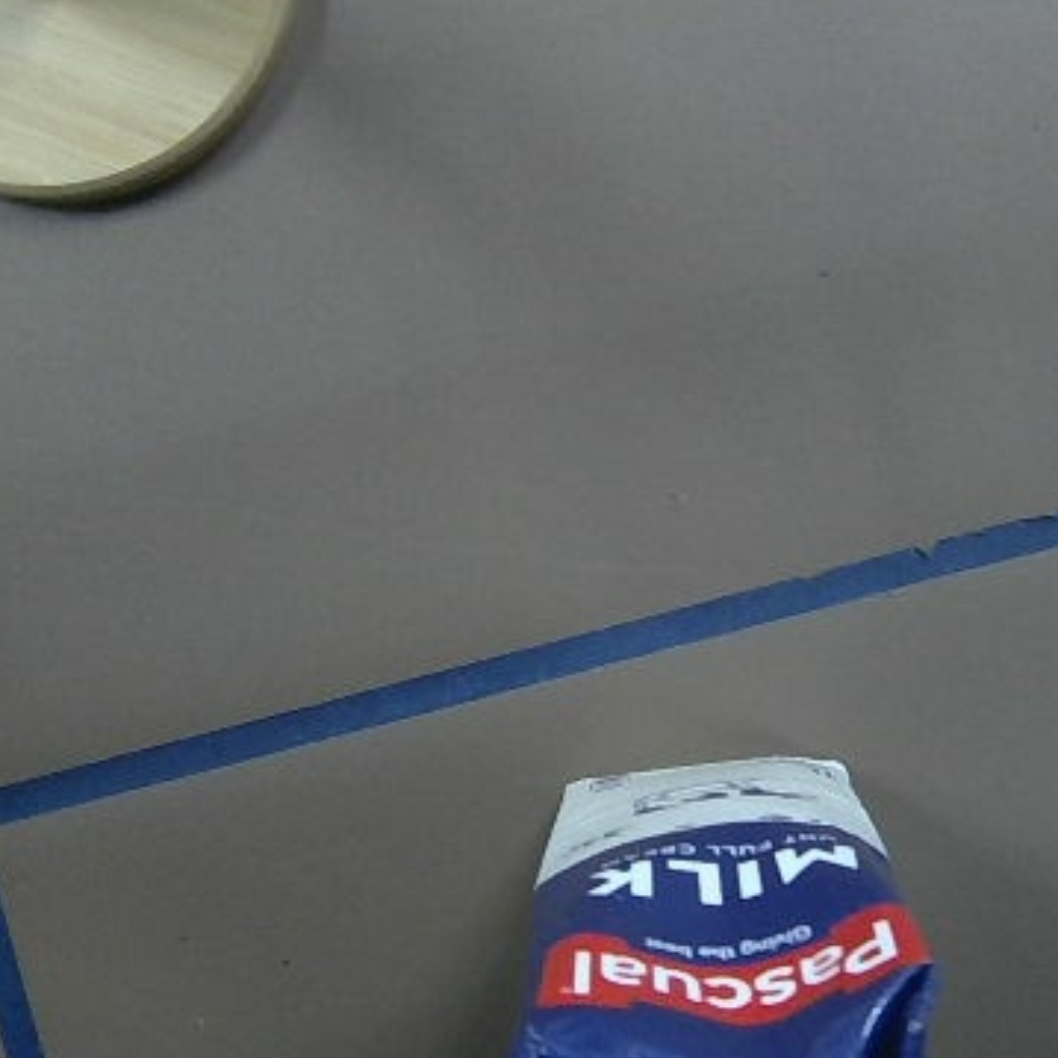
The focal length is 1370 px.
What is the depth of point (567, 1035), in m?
0.183
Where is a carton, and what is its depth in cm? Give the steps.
Location: (729, 1009)
Edges: (531, 1000), (932, 1000)
Apparent span = 932 - 531 = 401 px
Actual span ~ 5.5 cm
Distance from the camera = focal length * actual span / apparent span = 1370 * 5.5 / 401 = 18.8 cm
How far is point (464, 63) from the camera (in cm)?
36.0
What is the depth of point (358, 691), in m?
0.364
